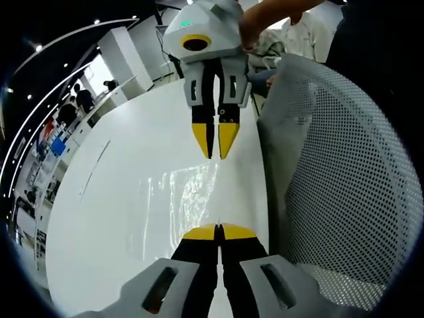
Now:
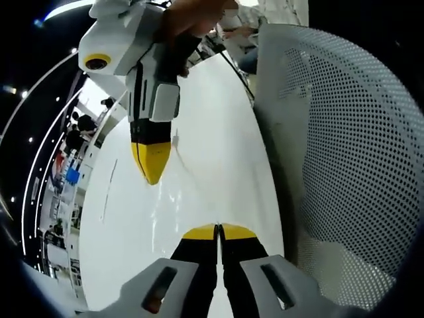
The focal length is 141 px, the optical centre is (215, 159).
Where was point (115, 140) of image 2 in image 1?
[110, 122]
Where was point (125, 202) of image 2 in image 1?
[110, 184]
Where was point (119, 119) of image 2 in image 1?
[117, 104]
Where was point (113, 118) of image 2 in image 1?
[112, 101]
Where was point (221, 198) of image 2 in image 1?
[215, 195]
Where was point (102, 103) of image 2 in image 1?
[104, 83]
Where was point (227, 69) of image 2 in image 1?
hidden
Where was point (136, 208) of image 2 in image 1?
[122, 191]
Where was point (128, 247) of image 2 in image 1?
[104, 230]
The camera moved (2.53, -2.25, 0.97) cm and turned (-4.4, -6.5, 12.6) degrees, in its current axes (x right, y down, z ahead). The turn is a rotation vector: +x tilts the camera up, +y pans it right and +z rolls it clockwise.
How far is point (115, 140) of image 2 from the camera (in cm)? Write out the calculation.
In image 1: (110, 122)
Lens distortion: too large to triangulate
Depth ≈ 69.4 cm
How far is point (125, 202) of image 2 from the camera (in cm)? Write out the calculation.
In image 1: (110, 184)
Lens distortion: too large to triangulate
Depth ≈ 33.3 cm
